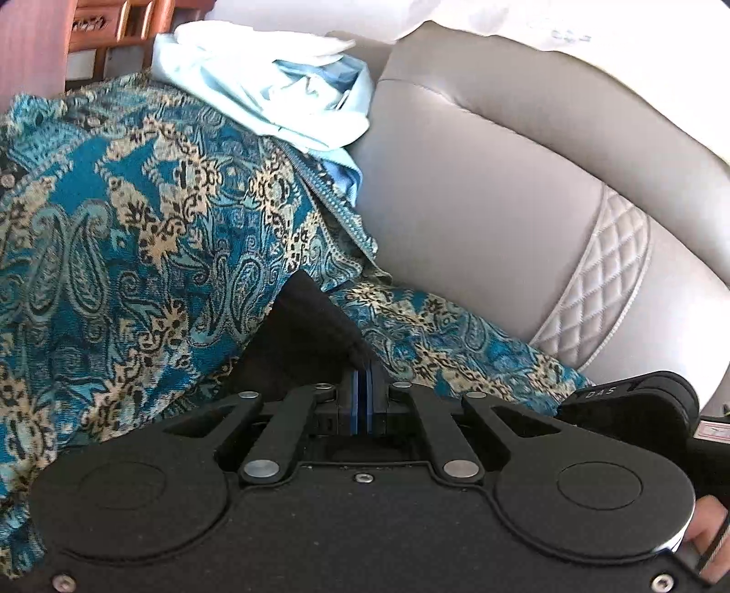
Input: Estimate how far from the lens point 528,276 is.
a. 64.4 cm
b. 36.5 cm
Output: b
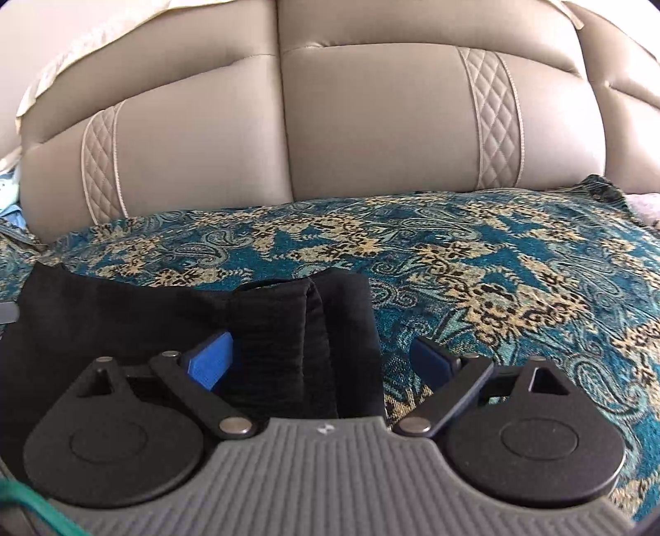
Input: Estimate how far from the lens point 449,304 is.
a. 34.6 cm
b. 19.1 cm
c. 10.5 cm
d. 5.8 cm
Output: b
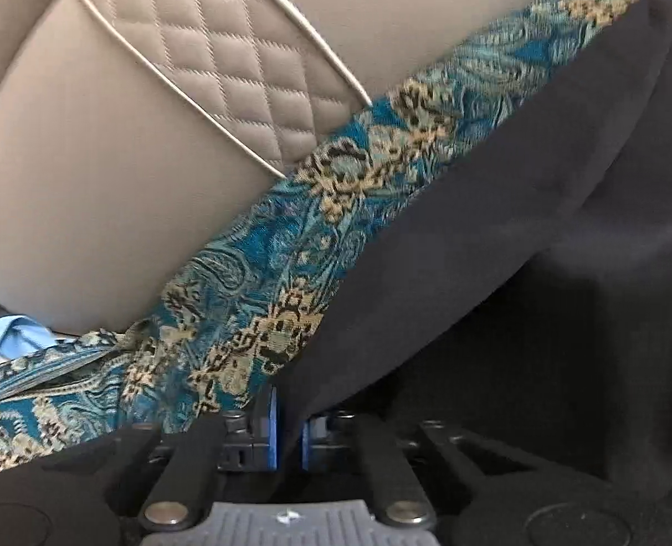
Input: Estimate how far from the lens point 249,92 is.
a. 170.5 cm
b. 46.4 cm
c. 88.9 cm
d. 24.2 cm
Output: d
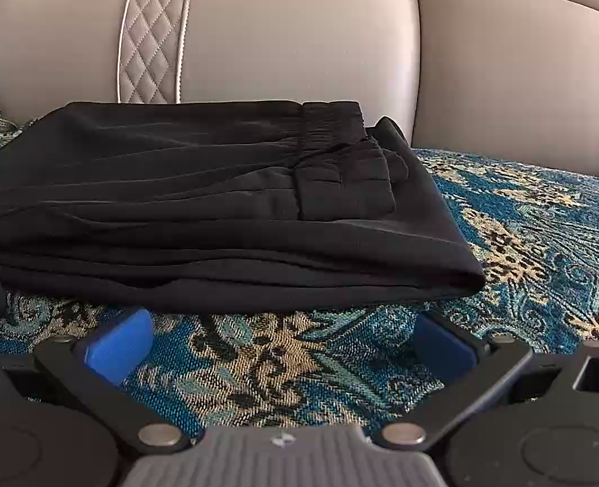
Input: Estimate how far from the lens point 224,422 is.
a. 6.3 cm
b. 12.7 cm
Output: b
